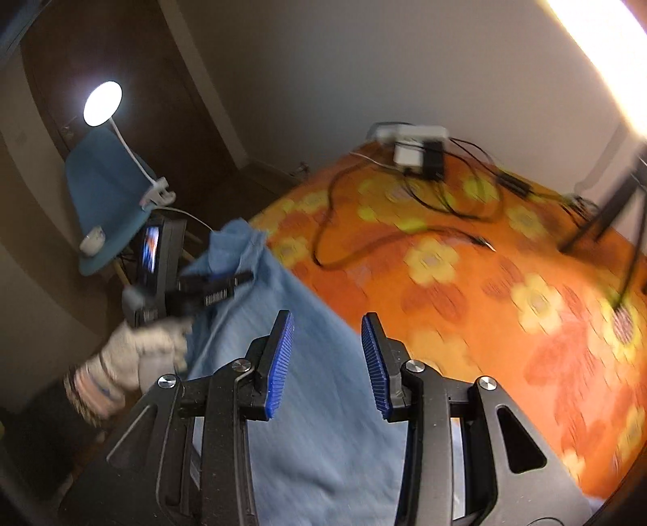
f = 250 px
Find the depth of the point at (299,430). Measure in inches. 6.7 in
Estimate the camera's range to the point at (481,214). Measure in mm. 300 mm
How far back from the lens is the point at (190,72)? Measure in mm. 953 mm
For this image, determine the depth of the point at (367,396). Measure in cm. 18.0 cm
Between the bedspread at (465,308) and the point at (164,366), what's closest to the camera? The point at (164,366)
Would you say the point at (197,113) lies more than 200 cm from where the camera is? No
